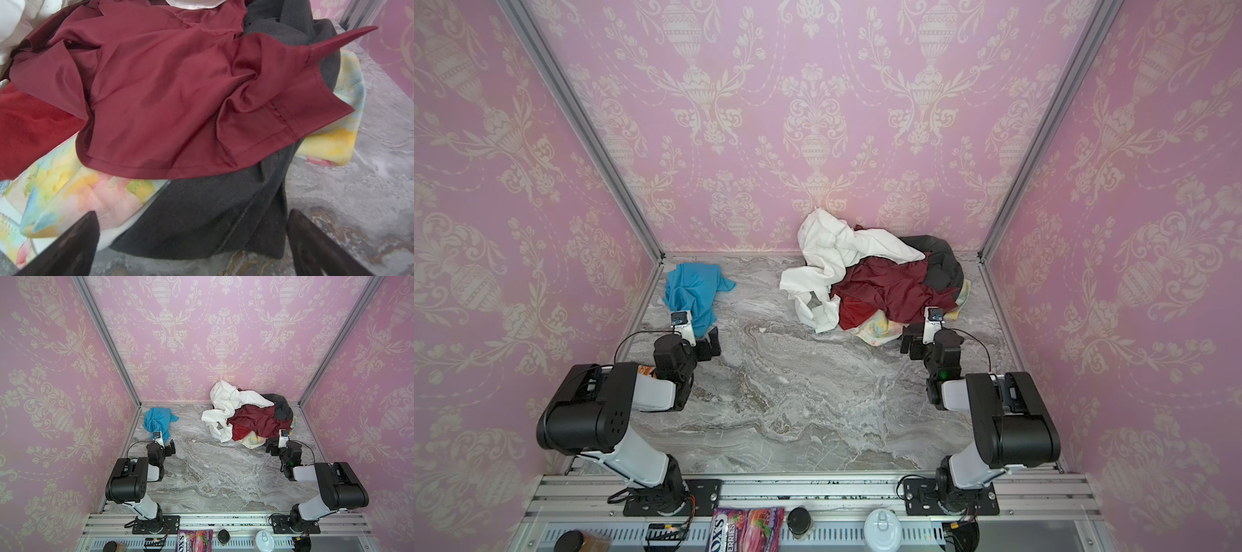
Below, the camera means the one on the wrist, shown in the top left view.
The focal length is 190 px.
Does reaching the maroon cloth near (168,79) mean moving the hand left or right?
Left

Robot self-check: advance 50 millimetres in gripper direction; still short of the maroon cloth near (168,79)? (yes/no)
Yes

